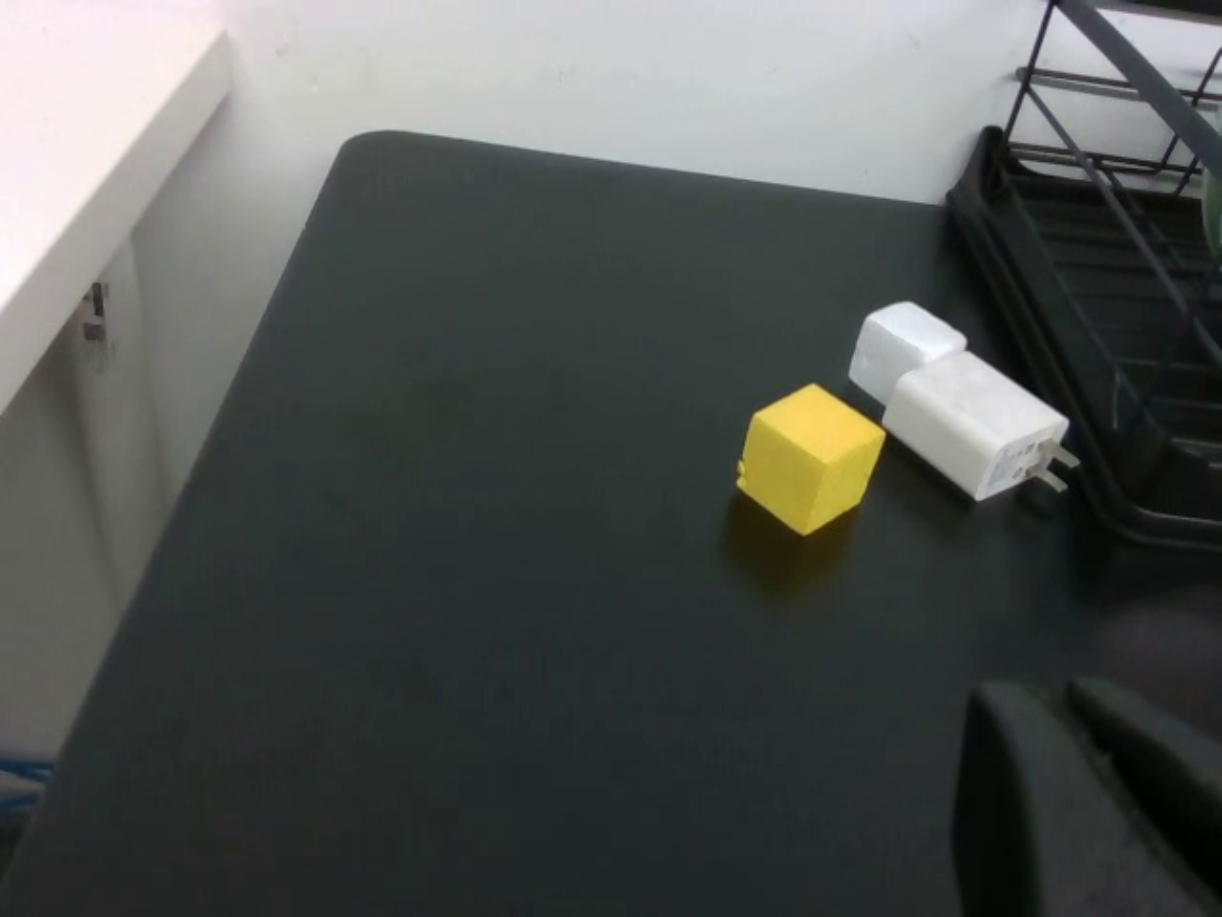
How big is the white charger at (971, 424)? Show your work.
Real size ≈ 7.8 cm
Edge pixels: (903, 377), (1063, 488)
Size in pixels = √((1063 − 903)² + (488 − 377)²) = 195 px
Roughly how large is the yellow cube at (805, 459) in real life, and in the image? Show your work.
Real size ≈ 4.9 cm
Edge pixels: (772, 510), (843, 404)
Size in pixels = √((843 − 772)² + (510 − 404)²) = 128 px
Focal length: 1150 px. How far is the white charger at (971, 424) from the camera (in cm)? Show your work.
Depth = focal length × real size ÷ size in pixels = 1150 × 7.8 ÷ 195 = 46.0 cm
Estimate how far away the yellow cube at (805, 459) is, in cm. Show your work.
Depth = focal length × real size ÷ size in pixels = 1150 × 4.9 ÷ 128 = 44.0 cm
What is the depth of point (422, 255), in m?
0.56
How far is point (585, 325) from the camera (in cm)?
53.3
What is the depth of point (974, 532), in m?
0.45
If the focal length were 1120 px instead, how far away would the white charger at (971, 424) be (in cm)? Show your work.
Depth = focal length × real size ÷ size in pixels = 1120 × 7.8 ÷ 195 = 44.8 cm
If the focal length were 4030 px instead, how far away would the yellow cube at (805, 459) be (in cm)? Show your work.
Depth = focal length × real size ÷ size in pixels = 4030 × 4.9 ÷ 128 = 154.3 cm
